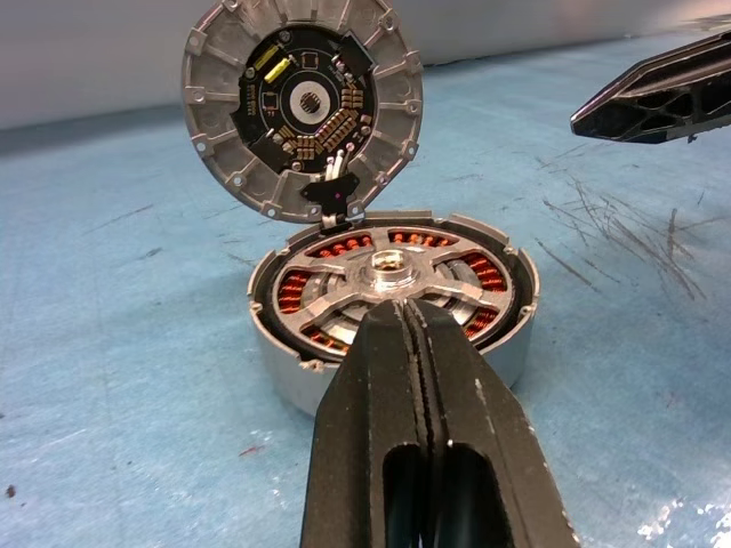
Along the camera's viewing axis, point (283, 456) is 0.13 meters out.
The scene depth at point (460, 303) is 0.15 meters.
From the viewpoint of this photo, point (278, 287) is 0.16 meters away.
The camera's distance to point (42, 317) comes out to 0.19 meters.
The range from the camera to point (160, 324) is 0.18 meters.
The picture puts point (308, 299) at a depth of 0.15 meters.
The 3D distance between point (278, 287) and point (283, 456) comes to 0.06 meters.
